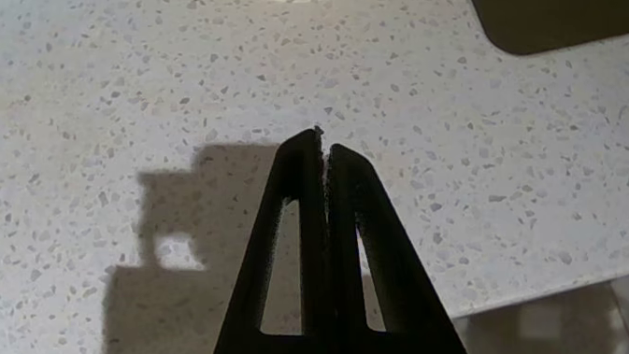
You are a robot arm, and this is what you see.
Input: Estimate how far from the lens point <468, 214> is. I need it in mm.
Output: Estimated at 311 millimeters.
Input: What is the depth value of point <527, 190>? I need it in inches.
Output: 12.5 inches.
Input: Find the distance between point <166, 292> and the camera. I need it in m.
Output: The depth is 0.284 meters.
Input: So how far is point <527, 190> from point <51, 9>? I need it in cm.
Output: roughly 27.7 centimeters
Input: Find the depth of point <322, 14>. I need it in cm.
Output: The camera is 34.2 centimeters from point <322, 14>.
